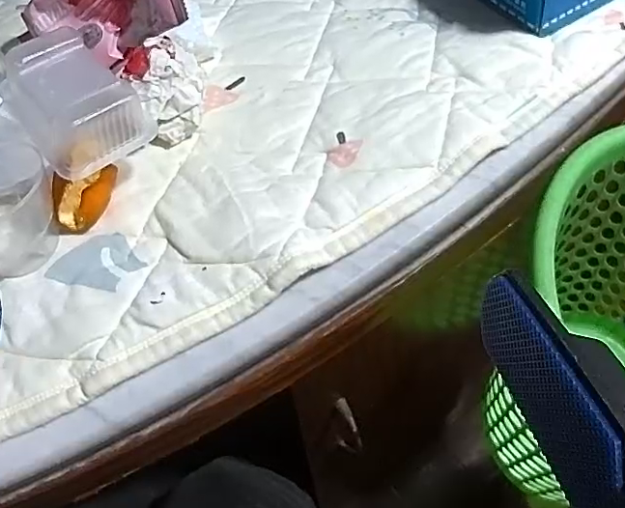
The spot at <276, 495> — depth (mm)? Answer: 364
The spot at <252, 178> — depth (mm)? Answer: 312
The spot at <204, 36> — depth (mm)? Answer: 379
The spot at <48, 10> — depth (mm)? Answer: 328
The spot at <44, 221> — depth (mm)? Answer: 304
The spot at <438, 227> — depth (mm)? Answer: 298
